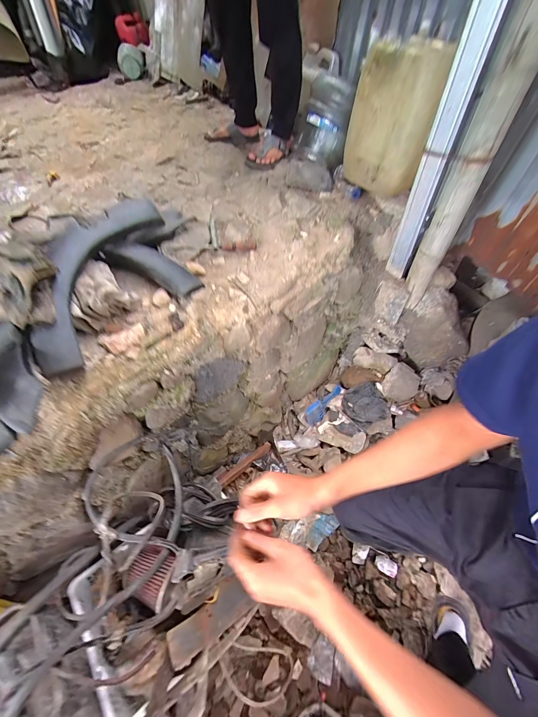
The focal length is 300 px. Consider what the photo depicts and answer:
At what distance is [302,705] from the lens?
0.89m

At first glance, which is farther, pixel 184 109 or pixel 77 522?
pixel 184 109

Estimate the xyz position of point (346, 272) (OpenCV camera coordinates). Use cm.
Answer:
(29.2, -32.3, 110.8)

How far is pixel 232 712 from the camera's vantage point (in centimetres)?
87.9

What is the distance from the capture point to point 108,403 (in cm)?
76.0

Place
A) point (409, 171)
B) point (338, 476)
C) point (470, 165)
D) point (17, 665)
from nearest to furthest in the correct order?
point (338, 476), point (17, 665), point (470, 165), point (409, 171)

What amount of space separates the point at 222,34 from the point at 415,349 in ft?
4.76

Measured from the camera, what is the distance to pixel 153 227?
951 millimetres

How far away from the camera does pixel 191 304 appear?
2.911 ft

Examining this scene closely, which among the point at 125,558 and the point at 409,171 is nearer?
the point at 125,558

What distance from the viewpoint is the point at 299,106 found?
1200mm

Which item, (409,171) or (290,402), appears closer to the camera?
(409,171)

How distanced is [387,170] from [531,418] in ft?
3.58

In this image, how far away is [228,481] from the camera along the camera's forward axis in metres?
1.22

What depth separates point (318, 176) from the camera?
1.21 m

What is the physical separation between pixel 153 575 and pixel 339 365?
108.9 centimetres

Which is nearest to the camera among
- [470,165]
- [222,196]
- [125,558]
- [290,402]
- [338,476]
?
[338,476]

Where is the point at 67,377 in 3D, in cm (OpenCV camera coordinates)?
(-50.7, 4.7, 74.4)

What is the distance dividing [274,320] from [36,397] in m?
0.65

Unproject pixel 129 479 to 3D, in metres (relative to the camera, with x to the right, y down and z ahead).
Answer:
(-0.433, 0.378, 0.921)

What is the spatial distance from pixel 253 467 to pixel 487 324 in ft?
3.60

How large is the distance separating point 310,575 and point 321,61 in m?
1.68

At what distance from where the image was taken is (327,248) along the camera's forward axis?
106.4 cm
